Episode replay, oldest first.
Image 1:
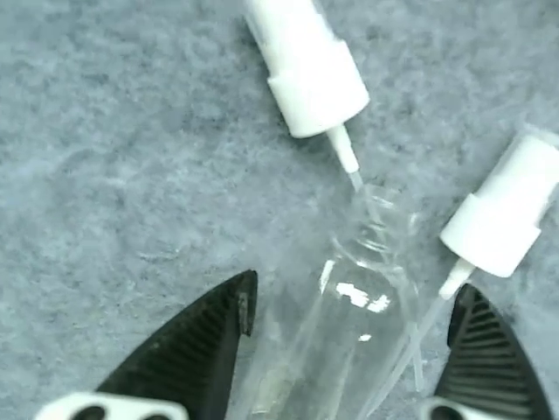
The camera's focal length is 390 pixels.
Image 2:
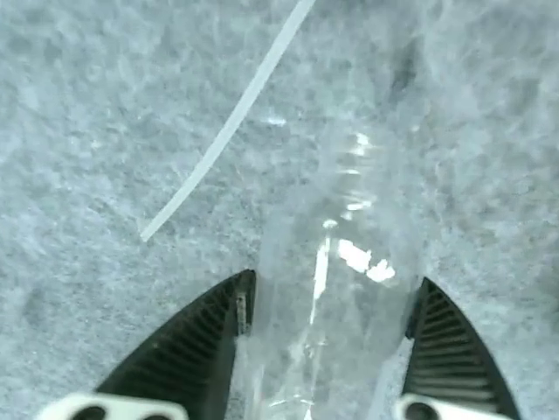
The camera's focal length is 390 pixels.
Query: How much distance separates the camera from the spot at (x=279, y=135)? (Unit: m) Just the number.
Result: 0.111
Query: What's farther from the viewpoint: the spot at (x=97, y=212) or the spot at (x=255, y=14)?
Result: spot at (x=97, y=212)
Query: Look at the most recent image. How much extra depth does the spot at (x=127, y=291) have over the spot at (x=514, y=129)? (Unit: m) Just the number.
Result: 0.026
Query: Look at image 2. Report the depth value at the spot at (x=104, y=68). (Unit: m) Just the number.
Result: 0.105
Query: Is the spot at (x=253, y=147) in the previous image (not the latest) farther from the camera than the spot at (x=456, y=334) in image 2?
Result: yep
